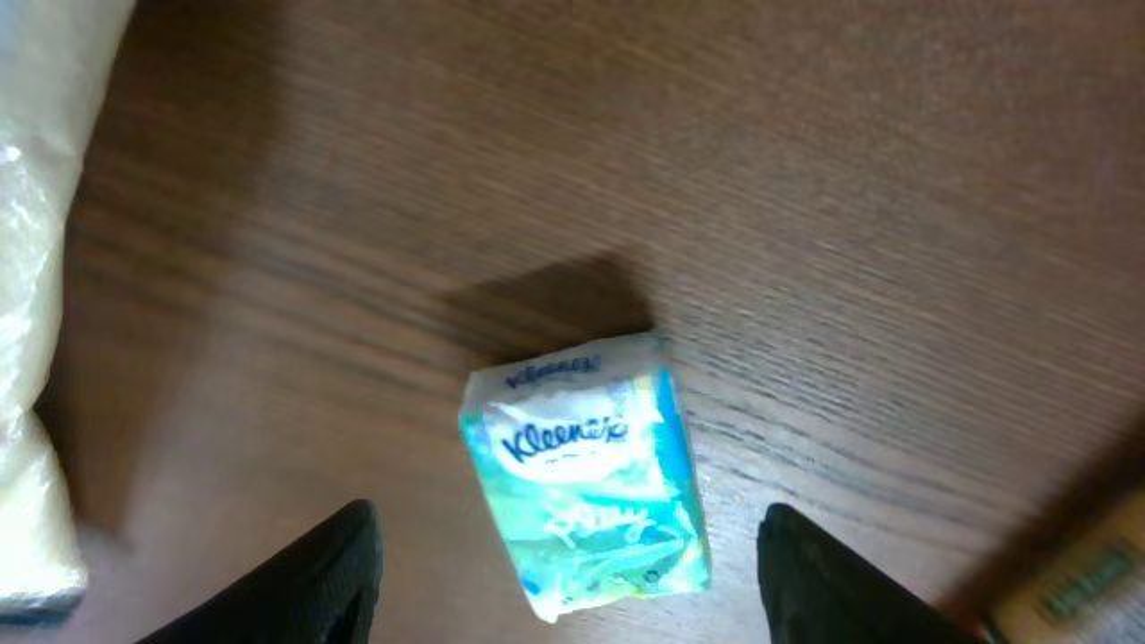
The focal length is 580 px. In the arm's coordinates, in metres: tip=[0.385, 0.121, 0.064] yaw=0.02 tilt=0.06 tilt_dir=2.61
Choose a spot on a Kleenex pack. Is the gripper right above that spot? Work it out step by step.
Kleenex pack: pixel (569, 414)
Where the gripper would land: (576, 412)
Gap right in the image ≈ -0.001 m
Gap up in the image ≈ -0.001 m
Image right, in the arm's axes = (cos(yaw), sin(yaw)) = (cos(0.02), sin(0.02)) = (1.000, 0.020)
Image up, in the arm's axes = (-sin(yaw), cos(yaw)) = (-0.020, 1.000)
Move = gap right × image right + gap up × image up = -0.001 × (1.000, 0.020) + (-0.001) × (-0.020, 1.000) = (-0.001, -0.001) m
Goal = tip + move = (0.385, 0.121) + (-0.001, -0.001) = (0.384, 0.120) m
Length of the move = √((-0.001)² + (-0.001)²) = 0.001 m
Lined up (within 0.02 m)? 0.001 < 0.02, so yes
